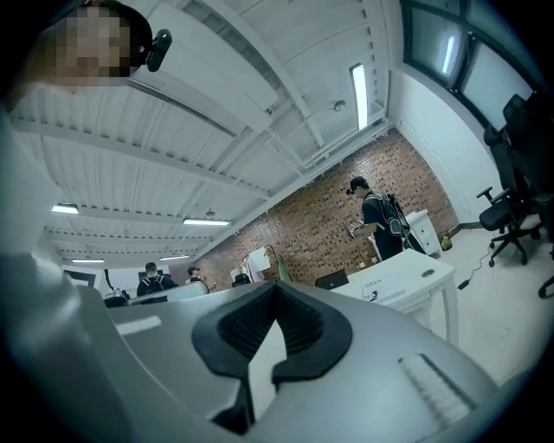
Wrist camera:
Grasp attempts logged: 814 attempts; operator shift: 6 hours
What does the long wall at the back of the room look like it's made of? It looks like it's made of brick.
Compared to the spot at 381,291, how much farther from the lens is the point at 228,137? Answer in a sentence. From the viewpoint, the point at 228,137 is farther than the spot at 381,291 by approximately 1.16 meters.
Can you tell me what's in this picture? It's a wide fisheye view from behind a dark gripper in a bright room, with several people in dark clothes, tables, office chairs and ceiling lights.
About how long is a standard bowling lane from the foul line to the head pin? About 18 metres (60 feet)
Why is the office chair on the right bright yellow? The office chair on the right is black, not yellow.
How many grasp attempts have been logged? 814 grasp attempts have been logged.
